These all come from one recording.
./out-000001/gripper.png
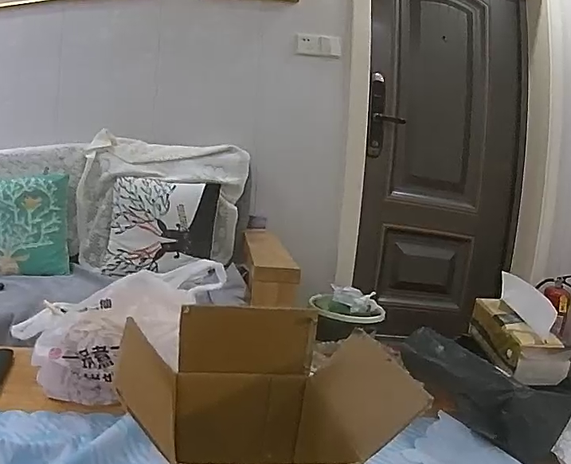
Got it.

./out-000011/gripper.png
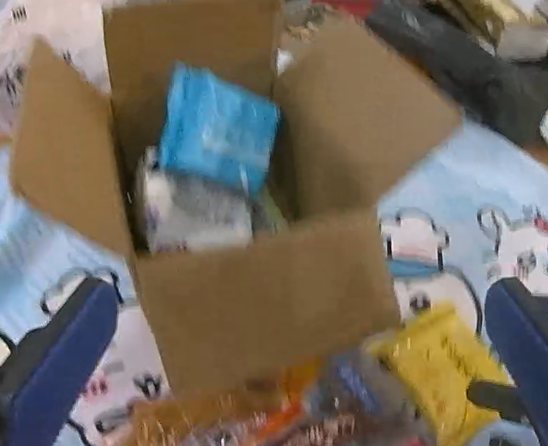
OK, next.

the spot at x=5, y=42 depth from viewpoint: 33 cm.
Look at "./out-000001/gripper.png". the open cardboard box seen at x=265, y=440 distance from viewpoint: 48 cm.
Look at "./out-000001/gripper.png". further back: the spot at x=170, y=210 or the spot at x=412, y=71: The spot at x=412, y=71.
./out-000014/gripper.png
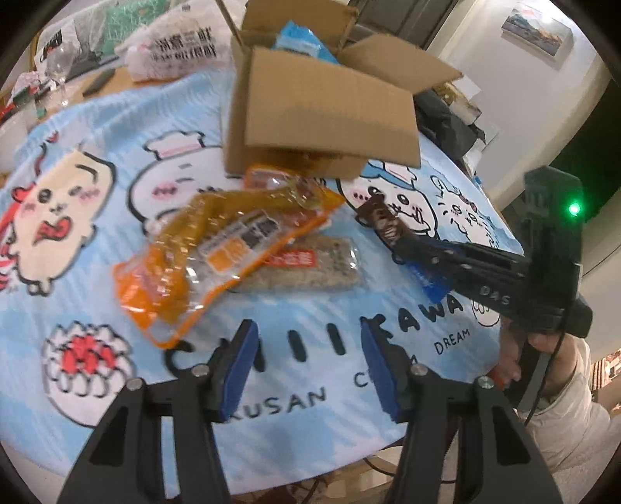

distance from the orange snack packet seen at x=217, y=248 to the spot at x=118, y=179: 14 cm.
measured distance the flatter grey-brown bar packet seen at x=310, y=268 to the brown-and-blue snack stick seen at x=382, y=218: 8 cm.
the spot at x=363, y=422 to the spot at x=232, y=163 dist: 22 cm.
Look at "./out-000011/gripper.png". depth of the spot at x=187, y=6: 27 cm.
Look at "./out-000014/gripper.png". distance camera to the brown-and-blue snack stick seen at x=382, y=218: 20 cm.
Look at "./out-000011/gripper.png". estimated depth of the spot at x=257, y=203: 35 cm.
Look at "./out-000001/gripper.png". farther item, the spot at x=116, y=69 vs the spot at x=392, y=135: The spot at x=392, y=135.
